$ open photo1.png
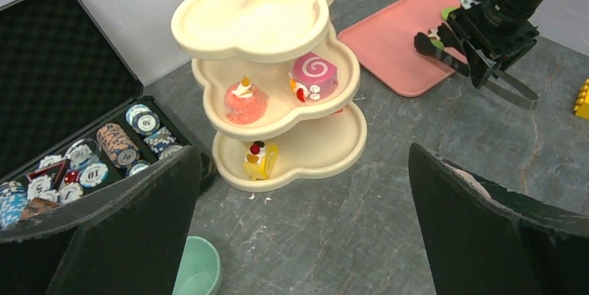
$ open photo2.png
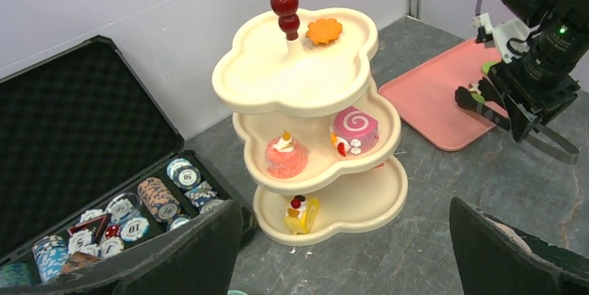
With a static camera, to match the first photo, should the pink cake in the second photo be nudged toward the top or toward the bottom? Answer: toward the top
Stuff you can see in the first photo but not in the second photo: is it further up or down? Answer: down
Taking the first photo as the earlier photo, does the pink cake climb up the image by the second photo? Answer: no
